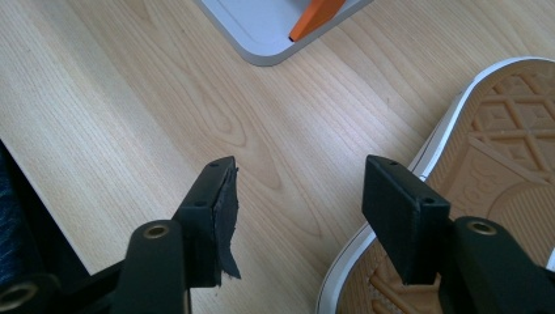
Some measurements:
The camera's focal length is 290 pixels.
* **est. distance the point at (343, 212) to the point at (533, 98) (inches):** 4.9
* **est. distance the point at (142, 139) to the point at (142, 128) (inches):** 0.3
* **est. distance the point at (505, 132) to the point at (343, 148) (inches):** 3.4
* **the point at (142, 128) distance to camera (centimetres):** 18.6
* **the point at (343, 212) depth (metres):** 0.183
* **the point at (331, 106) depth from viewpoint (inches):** 7.9
